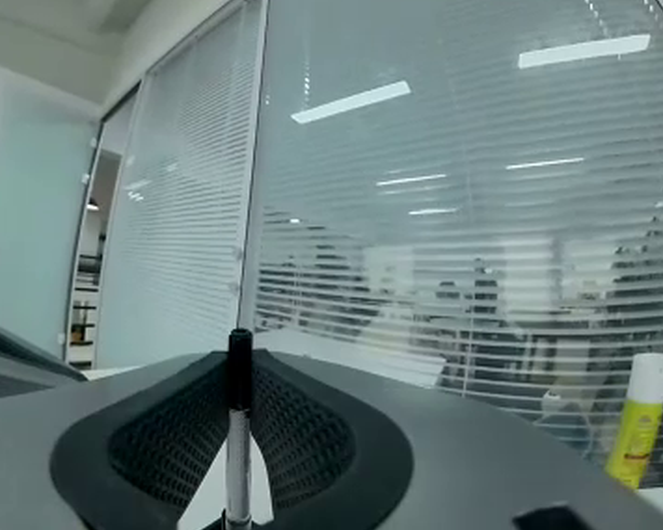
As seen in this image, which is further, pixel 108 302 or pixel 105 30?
pixel 105 30

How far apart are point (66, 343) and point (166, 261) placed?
5.871 ft

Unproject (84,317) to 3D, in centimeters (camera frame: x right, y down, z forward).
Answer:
(-197.9, 53.7, 178.6)

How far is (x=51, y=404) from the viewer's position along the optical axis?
4.9 cm

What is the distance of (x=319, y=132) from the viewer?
2.154 ft

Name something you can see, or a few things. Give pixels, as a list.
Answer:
- slim marker (237, 450)

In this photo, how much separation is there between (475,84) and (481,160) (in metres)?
0.16

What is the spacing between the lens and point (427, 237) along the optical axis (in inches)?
21.16

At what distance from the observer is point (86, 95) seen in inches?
59.54

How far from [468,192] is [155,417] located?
1.827 feet

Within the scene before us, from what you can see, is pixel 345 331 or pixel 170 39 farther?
pixel 170 39

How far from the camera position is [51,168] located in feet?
4.52

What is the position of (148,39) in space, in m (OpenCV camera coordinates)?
(-1.223, -1.585, 1.296)

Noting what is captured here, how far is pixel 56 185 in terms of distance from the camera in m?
1.44

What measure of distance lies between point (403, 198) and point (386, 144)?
0.13 metres

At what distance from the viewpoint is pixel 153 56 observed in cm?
119.0

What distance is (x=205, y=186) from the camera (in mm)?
840

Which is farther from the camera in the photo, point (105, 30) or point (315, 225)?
point (105, 30)
